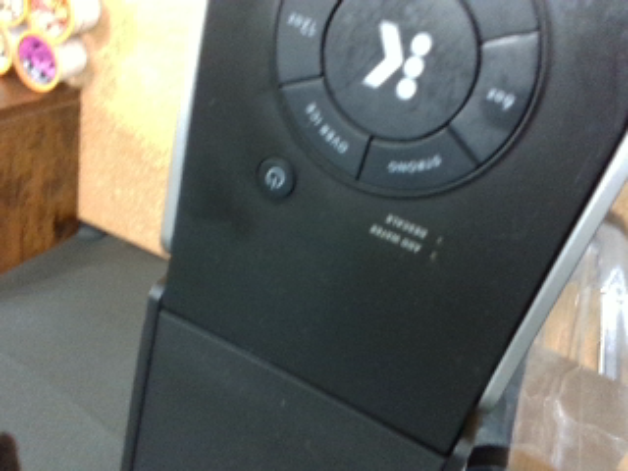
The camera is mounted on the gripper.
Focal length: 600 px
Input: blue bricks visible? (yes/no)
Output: no
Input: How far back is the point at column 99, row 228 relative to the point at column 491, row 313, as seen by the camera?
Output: approximately 47.7 centimetres
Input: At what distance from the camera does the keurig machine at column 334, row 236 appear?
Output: approximately 17.3 centimetres
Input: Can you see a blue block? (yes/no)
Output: no
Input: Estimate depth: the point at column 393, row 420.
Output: approximately 19.1 centimetres
